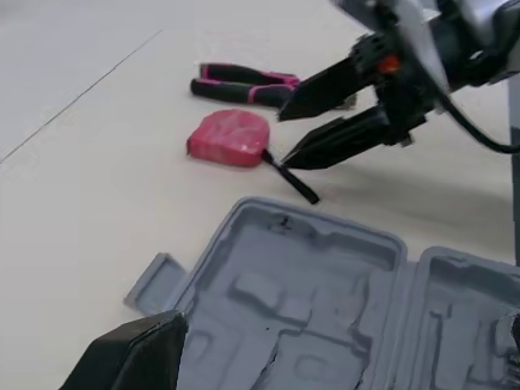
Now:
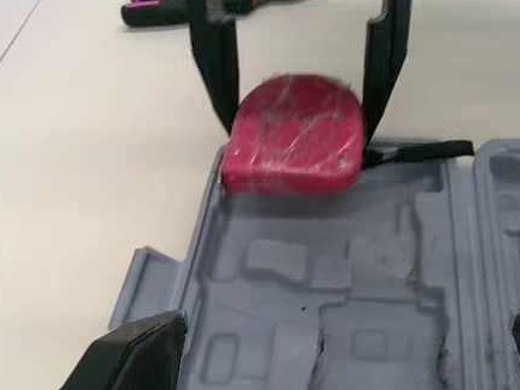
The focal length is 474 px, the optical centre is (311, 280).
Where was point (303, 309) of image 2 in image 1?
[267, 329]
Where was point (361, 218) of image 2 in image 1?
[328, 277]
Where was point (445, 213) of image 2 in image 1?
[389, 288]
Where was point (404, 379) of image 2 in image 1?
out of view
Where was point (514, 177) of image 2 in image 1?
[447, 277]
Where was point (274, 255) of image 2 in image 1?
[256, 286]
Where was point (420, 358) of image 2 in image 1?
[342, 383]
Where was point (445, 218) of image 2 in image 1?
[388, 291]
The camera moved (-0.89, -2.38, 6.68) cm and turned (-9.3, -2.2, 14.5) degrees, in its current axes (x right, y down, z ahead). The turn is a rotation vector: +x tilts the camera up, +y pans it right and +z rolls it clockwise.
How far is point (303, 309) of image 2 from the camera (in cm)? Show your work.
In image 1: (267, 329)
Lens distortion: small
Without the rotation = (267, 329) rotated by (9.3, 2.2, -14.5) degrees = (289, 260)
Shift in y = 260 - 309 = -49 px
Pixels from centre = 260 - 280 = -20 px
Depth = (focal length · move down - pixels from centre · move ahead) / shift = (474 · (-2.38) - (-20) · 6.68) / (-49) = (-1128.12 - (-133.6)) / (-49) = -994.52 / (-49) = 20.3 cm
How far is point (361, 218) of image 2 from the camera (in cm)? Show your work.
In image 1: (328, 277)
Lens distortion: small
Without the rotation = (328, 277) rotated by (9.3, 2.2, -14.5) degrees = (335, 193)
Shift in x = 335 - 361 = -26 px
Pixels from centre = 335 - 311 = 24 px
Depth = (focal length · move right - pixels from centre · move ahead) / shift = (474 · (-0.89) - 24 · 6.68) / (-26) = (-421.86 - 160.32) / (-26) = -582.18 / (-26) = 22.4 cm
